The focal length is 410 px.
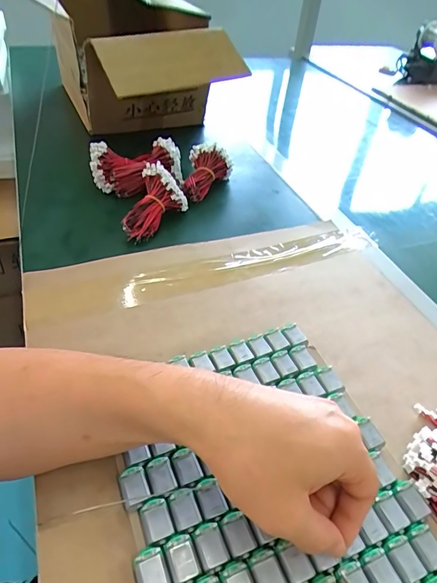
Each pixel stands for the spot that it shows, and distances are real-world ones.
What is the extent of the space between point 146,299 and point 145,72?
1.012 ft

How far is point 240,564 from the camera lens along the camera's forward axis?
0.849 feet

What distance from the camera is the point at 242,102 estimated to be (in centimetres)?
122.1

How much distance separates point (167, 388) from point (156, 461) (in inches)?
3.71

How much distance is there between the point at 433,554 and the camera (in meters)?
0.270

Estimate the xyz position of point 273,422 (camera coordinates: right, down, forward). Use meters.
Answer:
(0.030, 0.072, 0.226)

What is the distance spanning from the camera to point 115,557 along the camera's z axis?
269mm

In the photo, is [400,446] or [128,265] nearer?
[400,446]

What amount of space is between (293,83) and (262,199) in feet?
3.027

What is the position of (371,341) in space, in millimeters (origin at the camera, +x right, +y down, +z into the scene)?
(157, 51, 421)

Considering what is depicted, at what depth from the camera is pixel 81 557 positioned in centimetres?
26.9

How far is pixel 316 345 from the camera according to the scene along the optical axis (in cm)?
41.6

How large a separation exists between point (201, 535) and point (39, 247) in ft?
1.225

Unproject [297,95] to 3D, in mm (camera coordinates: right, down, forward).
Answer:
(273, -674, 1409)

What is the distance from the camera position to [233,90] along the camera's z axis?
44.55 inches

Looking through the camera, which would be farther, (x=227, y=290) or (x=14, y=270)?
(x=14, y=270)

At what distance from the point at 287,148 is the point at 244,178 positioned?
1.032m

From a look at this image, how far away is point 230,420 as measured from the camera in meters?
0.226

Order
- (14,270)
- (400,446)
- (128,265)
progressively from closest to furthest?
1. (400,446)
2. (128,265)
3. (14,270)

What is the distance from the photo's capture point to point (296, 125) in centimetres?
151.1

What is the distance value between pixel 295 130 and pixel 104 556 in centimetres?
152.2

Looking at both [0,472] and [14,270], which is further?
[14,270]

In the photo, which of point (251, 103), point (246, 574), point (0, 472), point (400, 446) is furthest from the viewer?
point (251, 103)
